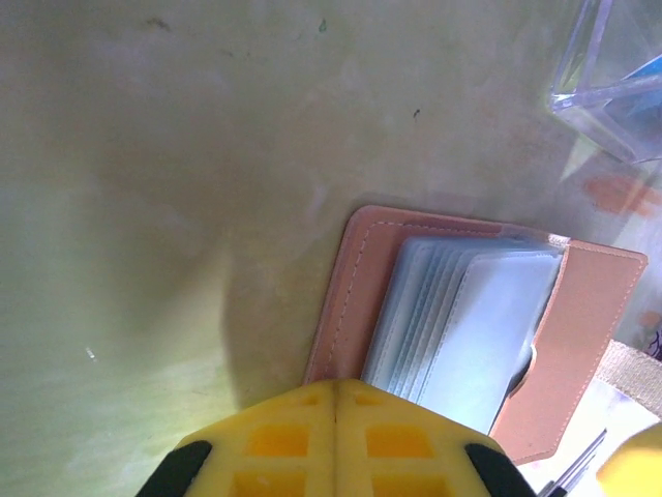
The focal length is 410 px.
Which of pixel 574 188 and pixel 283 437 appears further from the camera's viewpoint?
pixel 574 188

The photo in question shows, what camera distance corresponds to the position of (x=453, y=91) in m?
0.09

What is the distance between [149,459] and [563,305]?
0.14 meters

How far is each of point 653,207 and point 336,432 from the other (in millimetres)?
286

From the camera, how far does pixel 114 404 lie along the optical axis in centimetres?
6.2

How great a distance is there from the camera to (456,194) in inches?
4.06

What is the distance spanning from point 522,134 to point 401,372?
0.07 meters

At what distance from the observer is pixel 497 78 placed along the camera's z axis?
0.315ft

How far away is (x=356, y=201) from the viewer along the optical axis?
3.17 inches

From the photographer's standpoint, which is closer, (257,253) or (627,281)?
(257,253)

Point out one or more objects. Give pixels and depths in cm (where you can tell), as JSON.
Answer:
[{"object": "card holder", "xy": [352, 290], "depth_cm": 8.6}, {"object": "clear plastic tray", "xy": [605, 72]}]

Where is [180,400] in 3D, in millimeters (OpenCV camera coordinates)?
(-26, 26, 70)

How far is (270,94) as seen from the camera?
0.06m

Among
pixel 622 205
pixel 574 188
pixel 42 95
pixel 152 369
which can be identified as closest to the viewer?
pixel 42 95

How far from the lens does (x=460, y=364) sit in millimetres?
107

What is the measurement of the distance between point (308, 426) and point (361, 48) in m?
0.07

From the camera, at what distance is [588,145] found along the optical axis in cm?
14.8

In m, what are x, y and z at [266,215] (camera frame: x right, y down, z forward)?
(-0.011, -0.005, 0.068)
